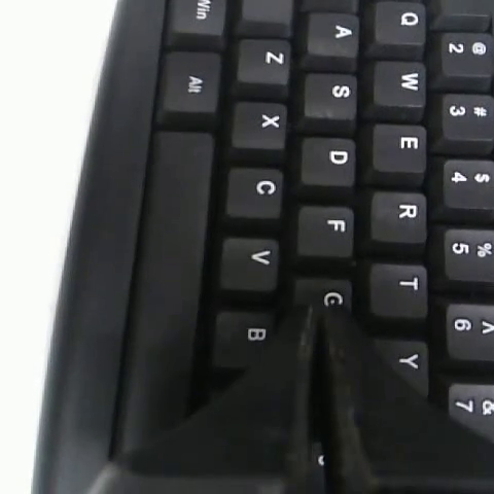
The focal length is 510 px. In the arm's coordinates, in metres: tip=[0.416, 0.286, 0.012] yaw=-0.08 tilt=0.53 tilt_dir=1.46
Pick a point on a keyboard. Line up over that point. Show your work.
Keyboard: at (389, 160)
Where the gripper would land: (317, 366)
Gap right in the image ≈ 0.019 m
Gap up in the image ≈ 0.054 m
Image right, in the arm's axes = (cos(yaw), sin(yaw)) = (cos(-0.08), sin(-0.08)) = (0.997, -0.080)
Image up, in the arm's axes = (-sin(yaw), cos(yaw)) = (0.080, 0.997)
Move = gap right * image right + gap up * image up = 0.019 * (0.997, -0.080) + 0.054 * (0.080, 0.997) = (0.023, 0.052) m
Target = tip + move = (0.416, 0.286) + (0.023, 0.052) = (0.439, 0.338) m
Distance to move = sqrt(0.023^2 + 0.052^2) = 0.057 m
Lined up before moving (within 0.02 m)? 0.057 >= 0.02, so no
